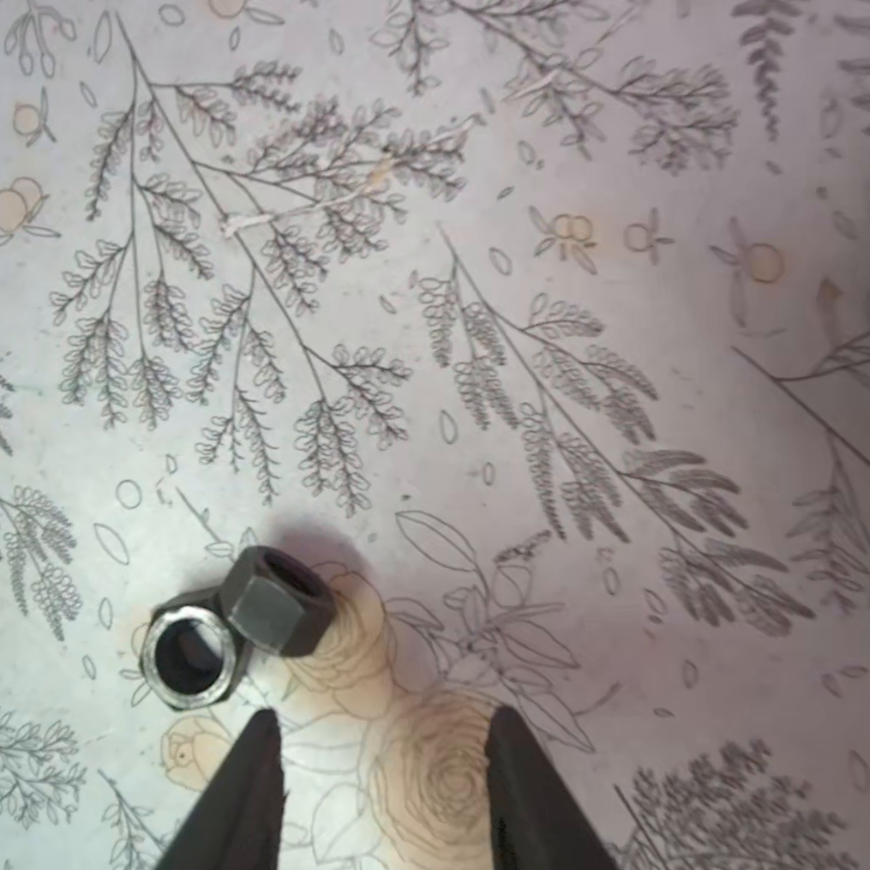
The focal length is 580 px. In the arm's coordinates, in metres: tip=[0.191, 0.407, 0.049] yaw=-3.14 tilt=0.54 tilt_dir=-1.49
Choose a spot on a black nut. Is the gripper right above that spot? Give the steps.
Black nut: pixel (277, 599)
Where the gripper would land: (386, 670)
Error right in the image ~ -0.020 m
Error up in the image ~ 0.019 m
Image right, in the arm's axes = (cos(yaw), sin(yaw)) = (cos(-3.14), sin(-3.14)) = (-1.000, -0.002)
Image up, in the arm's axes = (-sin(yaw), cos(yaw)) = (0.002, -1.000)
Move = error right * image right + error up * image up = -0.020 * (-1.000, -0.002) + 0.019 * (0.002, -1.000) = (0.020, -0.019) m
Target = tip + move = (0.191, 0.407) + (0.020, -0.019) = (0.211, 0.388) m
Distance to move = sqrt(0.020**2 + (-0.019)**2) = 0.028 m
Lined up (within 0.02 m)? 0.028 >= 0.02, so no
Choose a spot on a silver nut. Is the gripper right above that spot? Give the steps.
Silver nut: pixel (197, 653)
Where the gripper would land: (386, 670)
Error right in the image ~ -0.040 m
Error up in the image ~ 0.005 m
Image right, in the arm's axes = (cos(yaw), sin(yaw)) = (cos(-3.14), sin(-3.14)) = (-1.000, -0.002)
Image up, in the arm's axes = (-sin(yaw), cos(yaw)) = (0.002, -1.000)
Move = error right * image right + error up * image up = -0.040 * (-1.000, -0.002) + 0.005 * (0.002, -1.000) = (0.040, -0.005) m
Target = tip + move = (0.191, 0.407) + (0.040, -0.005) = (0.231, 0.402) m
Distance to move = sqrt(0.040**2 + (-0.005)**2) = 0.040 m
Lined up (within 0.02 m)? 0.040 >= 0.02, so no
